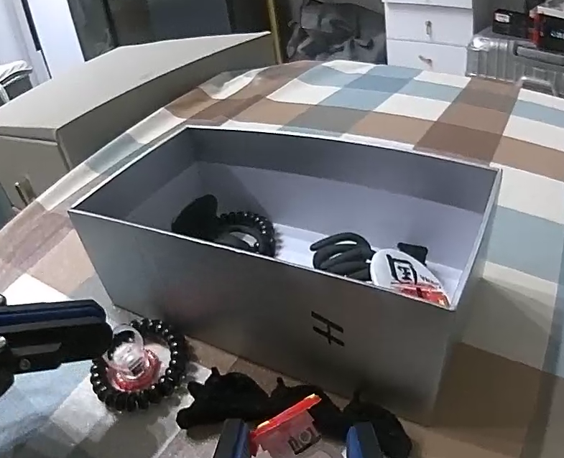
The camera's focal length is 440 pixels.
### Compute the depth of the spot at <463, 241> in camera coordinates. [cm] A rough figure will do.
21 cm

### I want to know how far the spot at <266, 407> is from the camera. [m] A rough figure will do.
0.16 m

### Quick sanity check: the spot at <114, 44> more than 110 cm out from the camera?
Yes

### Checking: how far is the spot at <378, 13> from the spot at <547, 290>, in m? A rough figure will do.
2.00 m

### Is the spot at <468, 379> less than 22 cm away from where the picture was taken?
Yes

